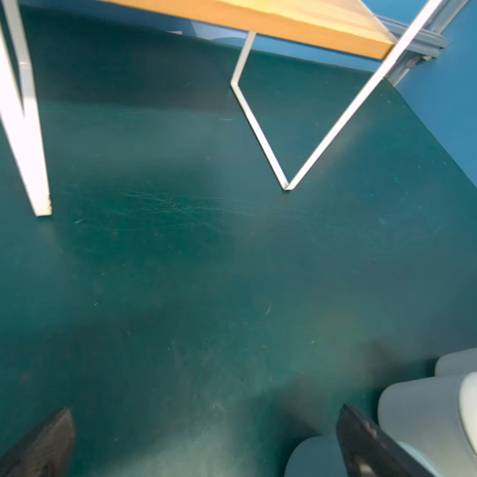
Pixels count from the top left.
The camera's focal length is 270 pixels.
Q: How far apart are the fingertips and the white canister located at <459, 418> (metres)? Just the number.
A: 0.196
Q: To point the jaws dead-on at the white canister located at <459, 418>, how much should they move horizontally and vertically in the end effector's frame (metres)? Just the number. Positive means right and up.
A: [0.171, -0.081]
